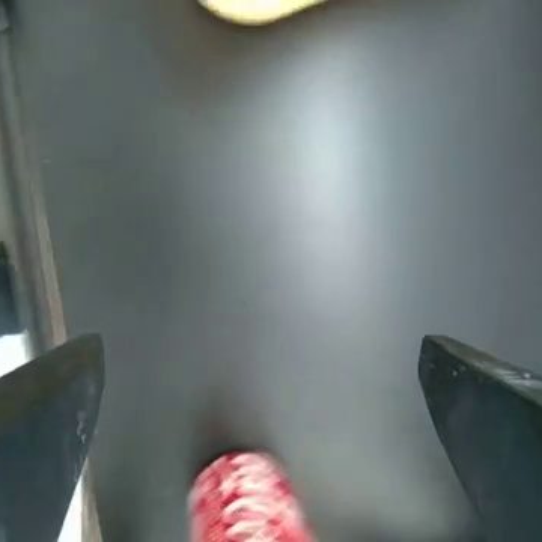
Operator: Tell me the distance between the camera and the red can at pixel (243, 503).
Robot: around 27.1cm
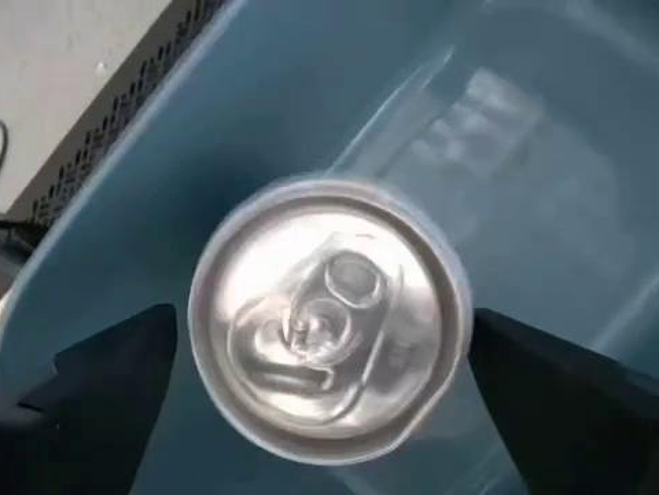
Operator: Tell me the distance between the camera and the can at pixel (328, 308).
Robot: around 9.9cm
